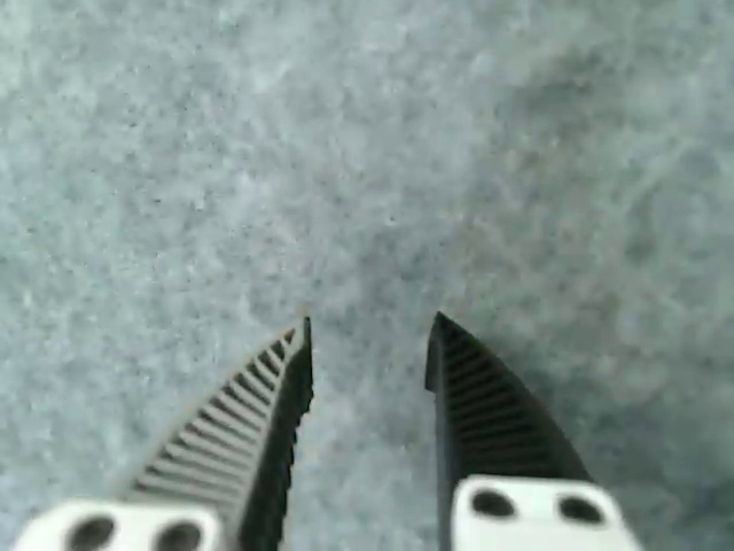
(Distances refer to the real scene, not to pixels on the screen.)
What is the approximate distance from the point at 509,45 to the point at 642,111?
3.5 cm

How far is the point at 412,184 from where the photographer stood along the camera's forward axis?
13.3 centimetres

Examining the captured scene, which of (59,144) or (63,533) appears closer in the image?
(63,533)

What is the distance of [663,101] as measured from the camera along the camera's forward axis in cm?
12.3

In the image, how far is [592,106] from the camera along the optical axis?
12.5 centimetres

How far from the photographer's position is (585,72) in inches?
4.92

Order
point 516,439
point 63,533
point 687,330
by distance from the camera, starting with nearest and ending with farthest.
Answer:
point 63,533, point 516,439, point 687,330

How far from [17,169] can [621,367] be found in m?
0.172

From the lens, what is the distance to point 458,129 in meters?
0.130

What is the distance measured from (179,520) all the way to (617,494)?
0.109 m

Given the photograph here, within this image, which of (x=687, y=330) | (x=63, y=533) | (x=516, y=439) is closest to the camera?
(x=63, y=533)

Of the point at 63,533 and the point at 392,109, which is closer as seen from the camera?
the point at 63,533

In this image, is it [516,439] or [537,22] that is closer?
[516,439]

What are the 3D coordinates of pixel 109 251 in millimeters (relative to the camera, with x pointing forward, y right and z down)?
(146, -72, -7)

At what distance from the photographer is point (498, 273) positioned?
131mm

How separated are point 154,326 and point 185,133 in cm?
5.4

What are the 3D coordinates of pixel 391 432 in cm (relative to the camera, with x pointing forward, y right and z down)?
(13.7, 0.7, 4.1)

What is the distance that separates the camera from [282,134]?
5.36 inches

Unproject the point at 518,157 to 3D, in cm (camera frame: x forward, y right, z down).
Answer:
(12.8, 3.8, -3.0)

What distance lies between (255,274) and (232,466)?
65 millimetres

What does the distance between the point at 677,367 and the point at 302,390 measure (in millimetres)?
91

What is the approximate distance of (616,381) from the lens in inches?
5.08

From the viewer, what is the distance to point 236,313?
14.2 cm
